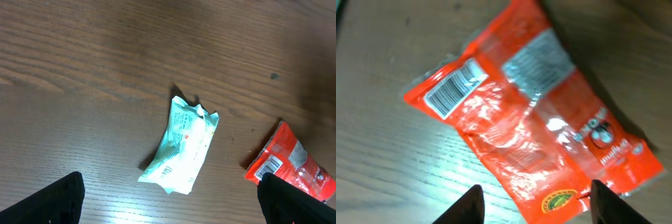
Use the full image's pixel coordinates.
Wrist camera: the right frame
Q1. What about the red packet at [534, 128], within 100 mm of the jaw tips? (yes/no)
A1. yes

